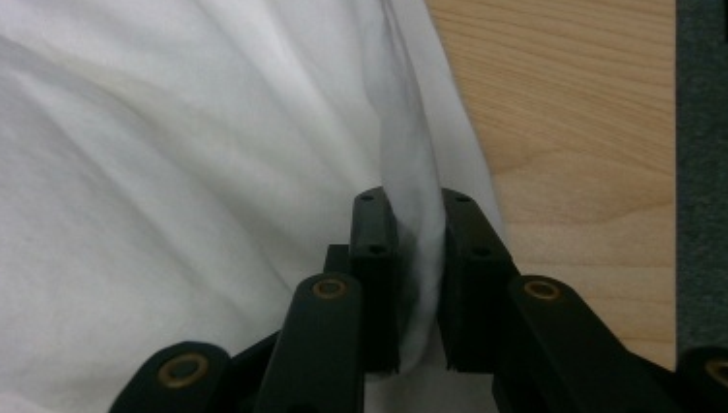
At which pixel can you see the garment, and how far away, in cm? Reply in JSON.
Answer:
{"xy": [155, 167], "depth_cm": 10.8}

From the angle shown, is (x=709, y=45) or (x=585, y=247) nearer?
(x=585, y=247)

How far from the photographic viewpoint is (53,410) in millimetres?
89

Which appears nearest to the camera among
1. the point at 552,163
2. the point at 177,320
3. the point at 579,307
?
the point at 579,307

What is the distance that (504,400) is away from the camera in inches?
2.79

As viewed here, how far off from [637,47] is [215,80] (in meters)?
0.142

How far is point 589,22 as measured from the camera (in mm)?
148

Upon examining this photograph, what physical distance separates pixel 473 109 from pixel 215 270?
91mm

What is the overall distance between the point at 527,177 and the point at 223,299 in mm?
92

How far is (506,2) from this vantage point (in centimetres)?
15.1

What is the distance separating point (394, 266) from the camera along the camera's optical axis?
75mm

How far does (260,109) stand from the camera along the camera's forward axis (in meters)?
0.116

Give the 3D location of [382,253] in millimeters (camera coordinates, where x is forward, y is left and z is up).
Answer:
(75, -3, -8)

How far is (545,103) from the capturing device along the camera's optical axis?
0.135m

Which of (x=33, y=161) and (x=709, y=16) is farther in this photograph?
(x=709, y=16)

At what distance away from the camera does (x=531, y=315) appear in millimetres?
64

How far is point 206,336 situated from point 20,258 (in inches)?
1.84

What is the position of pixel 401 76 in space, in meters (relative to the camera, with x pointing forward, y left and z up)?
(0.114, -0.010, 0.035)
